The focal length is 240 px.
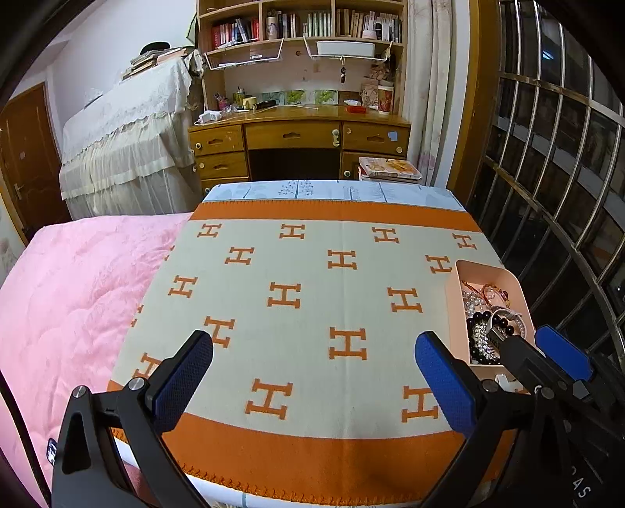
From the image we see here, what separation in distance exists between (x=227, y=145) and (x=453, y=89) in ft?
3.883

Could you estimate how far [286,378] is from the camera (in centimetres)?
25.6

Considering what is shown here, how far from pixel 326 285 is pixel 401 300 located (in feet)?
0.371

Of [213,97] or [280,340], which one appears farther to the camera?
[213,97]

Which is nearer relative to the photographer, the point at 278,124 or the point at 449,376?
the point at 449,376

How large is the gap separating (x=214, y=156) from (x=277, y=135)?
0.390m

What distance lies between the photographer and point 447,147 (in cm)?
92.5

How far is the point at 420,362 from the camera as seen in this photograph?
0.102 metres

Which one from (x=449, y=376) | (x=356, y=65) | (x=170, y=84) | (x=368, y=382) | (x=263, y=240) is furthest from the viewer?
(x=356, y=65)

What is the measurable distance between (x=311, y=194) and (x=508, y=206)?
0.712 metres

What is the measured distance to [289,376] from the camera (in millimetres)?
258

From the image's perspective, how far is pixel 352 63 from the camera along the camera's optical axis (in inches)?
44.32

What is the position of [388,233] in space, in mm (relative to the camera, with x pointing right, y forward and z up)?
(148, 439, 61)

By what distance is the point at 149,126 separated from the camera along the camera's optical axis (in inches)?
39.01

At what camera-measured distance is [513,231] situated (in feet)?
2.009

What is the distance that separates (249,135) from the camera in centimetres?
109.0

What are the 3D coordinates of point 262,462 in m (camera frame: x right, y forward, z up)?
(-0.050, 0.184, -0.205)

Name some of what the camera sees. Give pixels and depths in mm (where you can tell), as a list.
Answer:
- pink quilt [70,304]
- wooden desk [297,140]: 1098 mm
